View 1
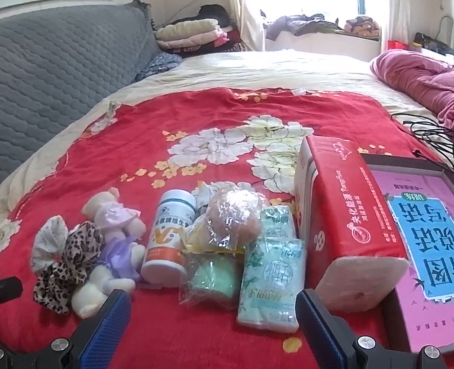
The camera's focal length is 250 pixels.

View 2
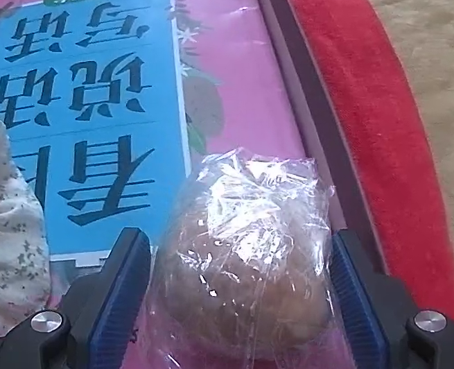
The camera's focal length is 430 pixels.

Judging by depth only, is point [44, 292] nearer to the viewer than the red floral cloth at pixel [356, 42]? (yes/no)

yes

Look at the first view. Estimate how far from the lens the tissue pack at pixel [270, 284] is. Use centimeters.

18.7 centimeters

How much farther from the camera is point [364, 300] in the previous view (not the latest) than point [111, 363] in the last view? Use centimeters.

9.6 centimeters

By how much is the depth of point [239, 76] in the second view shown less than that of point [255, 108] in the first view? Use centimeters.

40.6 centimeters

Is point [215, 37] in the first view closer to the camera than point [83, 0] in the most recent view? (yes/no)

no

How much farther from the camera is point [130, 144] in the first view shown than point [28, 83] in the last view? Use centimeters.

33.2 centimeters

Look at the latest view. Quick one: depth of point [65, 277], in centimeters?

15.0 centimeters

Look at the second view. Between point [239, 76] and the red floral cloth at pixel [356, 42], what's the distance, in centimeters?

5.9 centimeters

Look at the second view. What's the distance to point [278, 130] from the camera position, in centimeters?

18.0 centimeters

